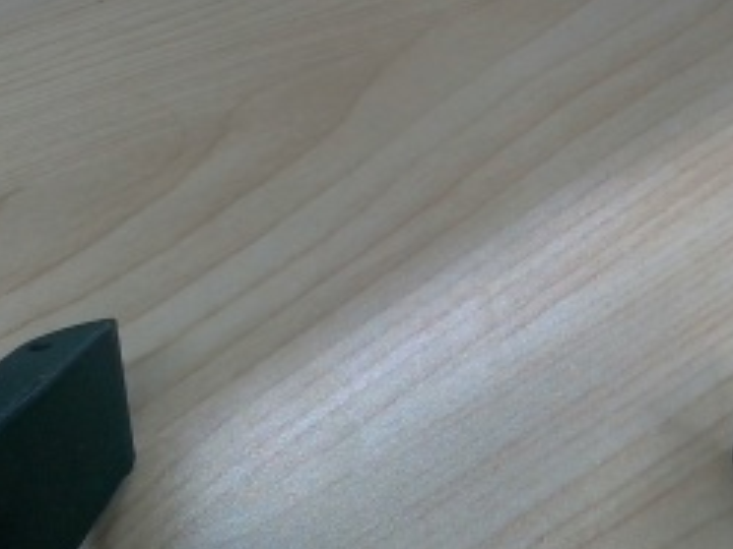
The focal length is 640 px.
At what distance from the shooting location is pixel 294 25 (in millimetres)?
226

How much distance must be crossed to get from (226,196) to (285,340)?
0.05m

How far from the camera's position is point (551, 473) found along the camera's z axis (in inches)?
4.94

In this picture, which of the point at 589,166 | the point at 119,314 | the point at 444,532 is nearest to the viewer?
the point at 444,532

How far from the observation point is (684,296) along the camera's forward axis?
15.3cm

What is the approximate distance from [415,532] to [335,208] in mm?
87

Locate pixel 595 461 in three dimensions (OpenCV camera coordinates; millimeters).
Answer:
(46, 38, 127)

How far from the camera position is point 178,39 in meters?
0.22

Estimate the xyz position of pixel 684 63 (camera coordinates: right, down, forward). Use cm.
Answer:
(10.6, -7.0, 21.4)

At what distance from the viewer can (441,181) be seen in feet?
0.59

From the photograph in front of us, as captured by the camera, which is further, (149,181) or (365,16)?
(365,16)

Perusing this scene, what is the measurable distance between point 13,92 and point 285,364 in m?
0.13

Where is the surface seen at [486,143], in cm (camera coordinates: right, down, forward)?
(3.5, -3.8, 18.9)

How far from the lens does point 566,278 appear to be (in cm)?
15.7

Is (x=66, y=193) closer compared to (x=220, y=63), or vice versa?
(x=66, y=193)

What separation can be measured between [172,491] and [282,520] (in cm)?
2.3

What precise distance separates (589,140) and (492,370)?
0.284 feet

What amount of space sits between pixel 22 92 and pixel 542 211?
0.530 feet

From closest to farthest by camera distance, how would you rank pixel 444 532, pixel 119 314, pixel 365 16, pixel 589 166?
pixel 444 532, pixel 119 314, pixel 589 166, pixel 365 16

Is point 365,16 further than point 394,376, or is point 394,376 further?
point 365,16

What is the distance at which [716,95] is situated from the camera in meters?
0.20

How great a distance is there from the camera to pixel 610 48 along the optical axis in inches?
8.61

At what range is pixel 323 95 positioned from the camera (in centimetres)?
20.2
